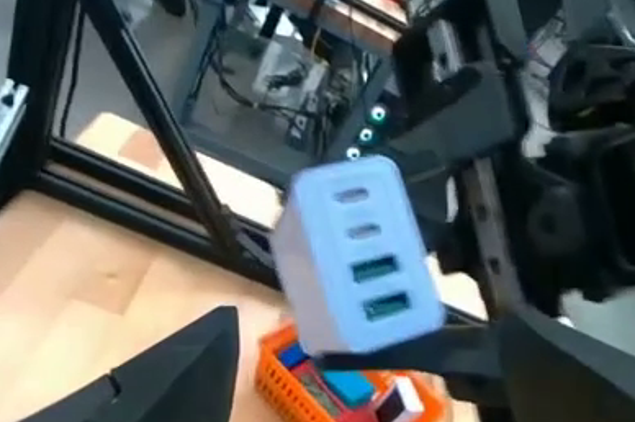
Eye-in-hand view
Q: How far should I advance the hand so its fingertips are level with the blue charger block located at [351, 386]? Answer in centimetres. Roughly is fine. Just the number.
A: 30
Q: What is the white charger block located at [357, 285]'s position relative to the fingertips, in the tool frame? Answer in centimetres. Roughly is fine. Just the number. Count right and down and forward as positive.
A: [+0, +0, +2]
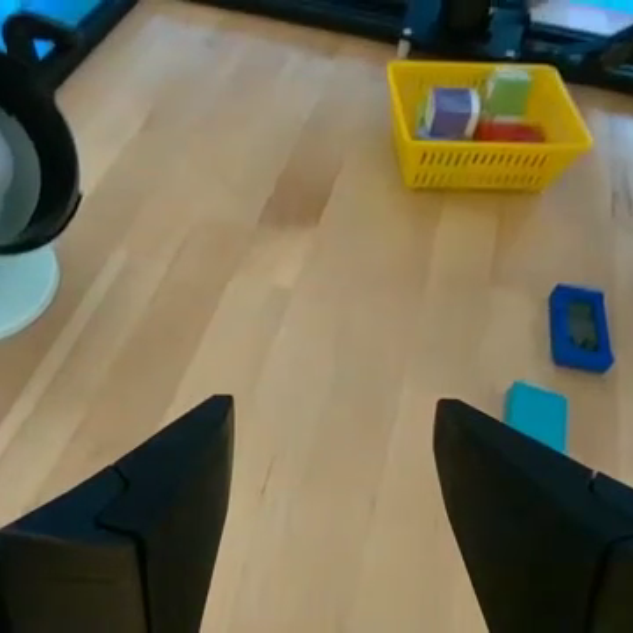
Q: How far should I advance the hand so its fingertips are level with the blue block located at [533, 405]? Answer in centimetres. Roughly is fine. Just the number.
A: 23
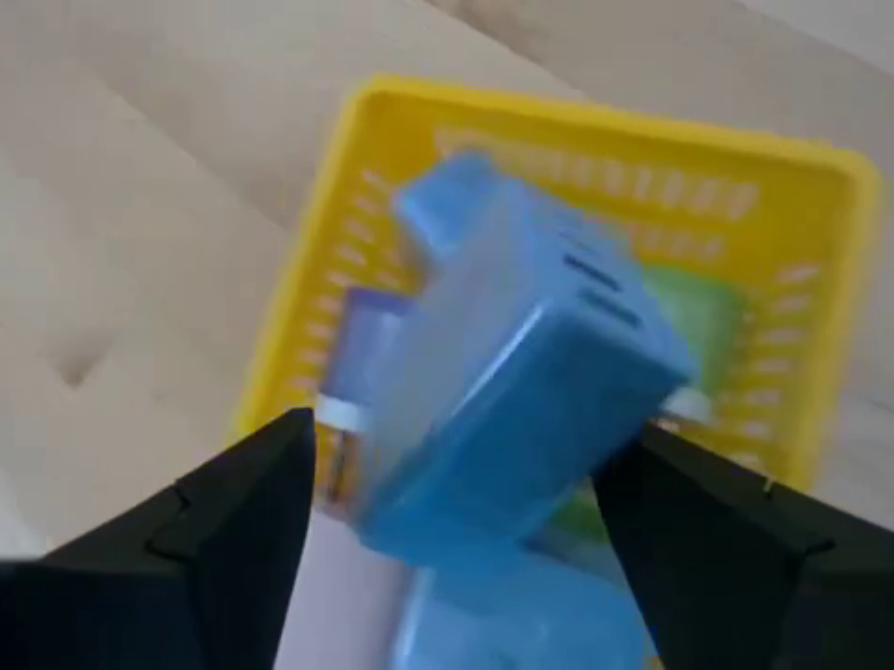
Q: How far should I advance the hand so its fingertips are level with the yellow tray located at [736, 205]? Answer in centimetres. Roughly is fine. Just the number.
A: 4
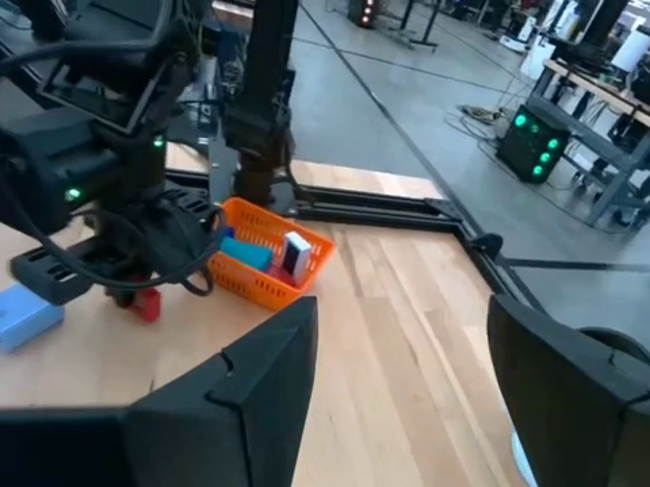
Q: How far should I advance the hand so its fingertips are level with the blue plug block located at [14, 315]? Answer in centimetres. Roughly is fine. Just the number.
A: 24
